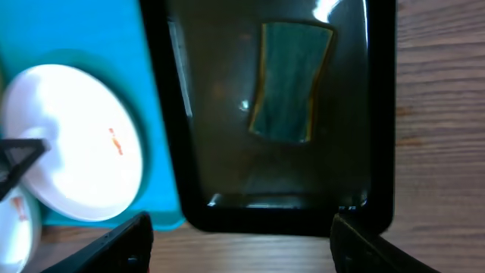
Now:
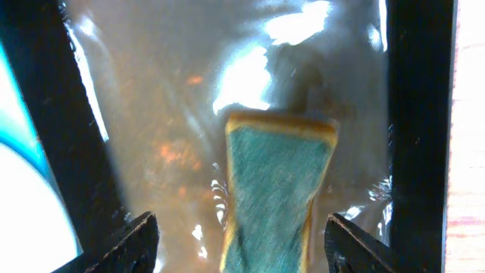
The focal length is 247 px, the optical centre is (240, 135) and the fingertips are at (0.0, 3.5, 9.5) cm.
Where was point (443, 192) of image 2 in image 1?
[394, 71]
